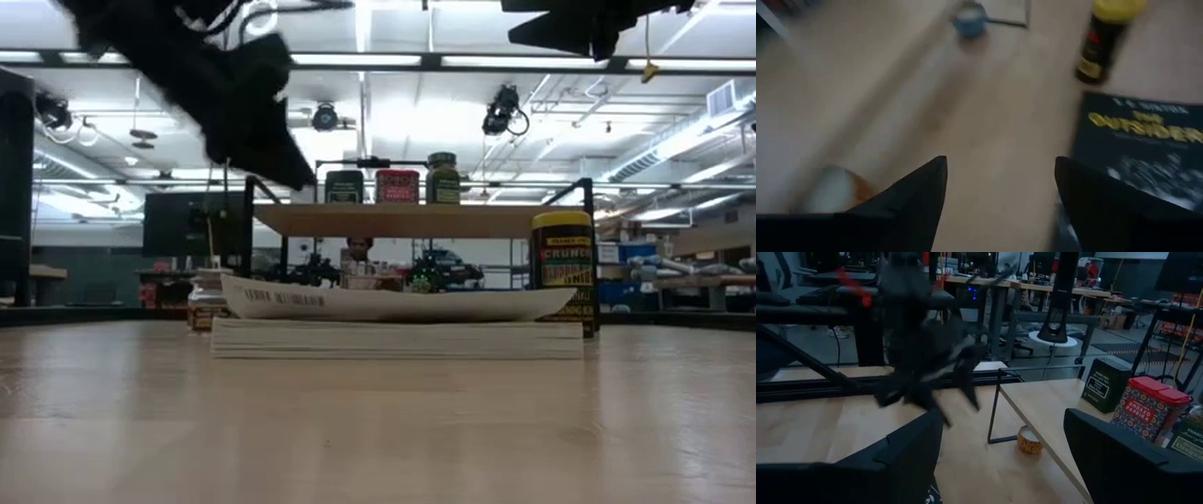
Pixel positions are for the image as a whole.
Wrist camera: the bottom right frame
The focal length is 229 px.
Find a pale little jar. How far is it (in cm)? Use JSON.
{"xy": [1028, 441], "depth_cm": 47.8}
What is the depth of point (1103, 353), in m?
3.54
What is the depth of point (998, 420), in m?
0.58
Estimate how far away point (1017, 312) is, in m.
2.52
